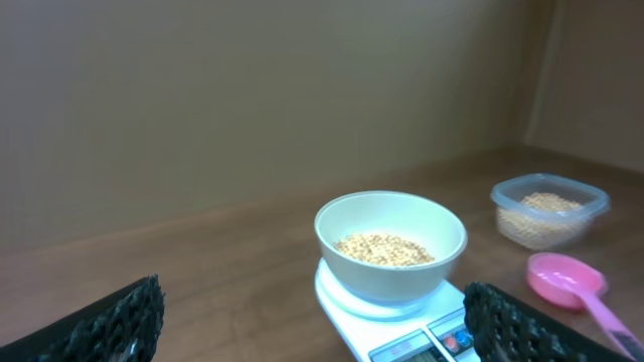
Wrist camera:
Prompt: Work out how far the bowl seen at [398, 214] is from the camera's viewpoint. (Unit: centimeters)
Response: Approximately 44.5 centimetres.

Prompt: Is the pink plastic scoop seen at [565, 281] sitting left or right of the fingertips?
Response: Right.

Prompt: how far ahead along the gripper direction is the pink plastic scoop seen at [565, 281]
(Unit: centimeters)
Response: Approximately 23.5 centimetres.

Prompt: left/right distance from the fingertips to the bowl seen at [398, 214]
(Unit: centimeters)
Response: Right: 10.3 centimetres.

